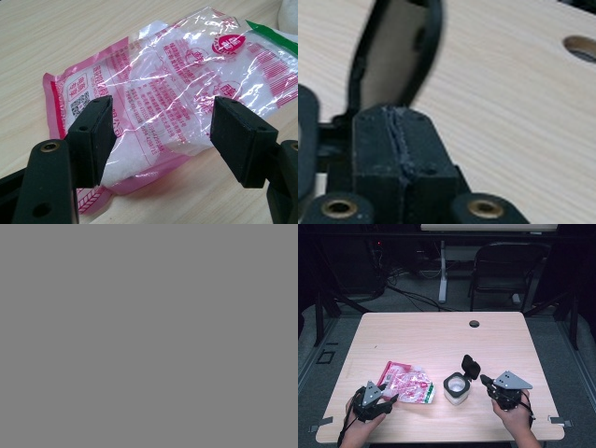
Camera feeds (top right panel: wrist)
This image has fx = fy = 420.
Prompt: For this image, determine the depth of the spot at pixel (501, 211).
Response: ~7.5 cm

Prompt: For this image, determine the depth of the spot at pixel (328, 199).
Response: ~7.2 cm

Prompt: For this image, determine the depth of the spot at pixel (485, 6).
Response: ~48.1 cm

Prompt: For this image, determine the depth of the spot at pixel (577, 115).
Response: ~37.1 cm

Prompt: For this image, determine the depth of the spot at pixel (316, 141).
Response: ~17.1 cm

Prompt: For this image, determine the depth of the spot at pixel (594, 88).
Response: ~40.7 cm

